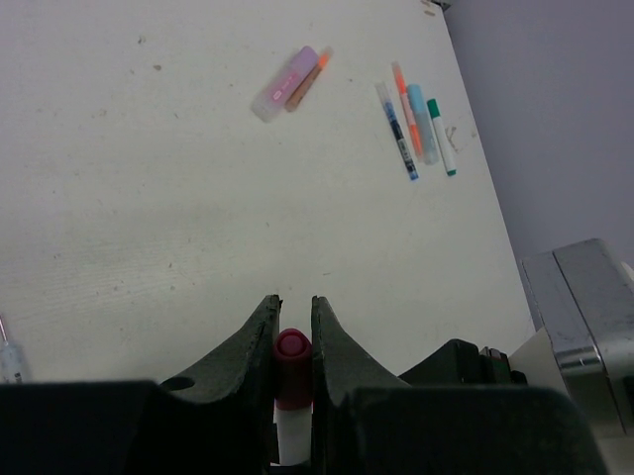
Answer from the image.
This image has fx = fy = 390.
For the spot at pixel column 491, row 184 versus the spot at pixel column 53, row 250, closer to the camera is the spot at pixel column 53, row 250.
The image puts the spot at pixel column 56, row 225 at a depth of 27.4 centimetres.
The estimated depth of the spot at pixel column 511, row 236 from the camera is 69.5 centimetres.
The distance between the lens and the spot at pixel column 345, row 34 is 51.4 centimetres.
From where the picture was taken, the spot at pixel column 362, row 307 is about 42.5 centimetres away.
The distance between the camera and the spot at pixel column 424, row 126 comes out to 54.9 centimetres.
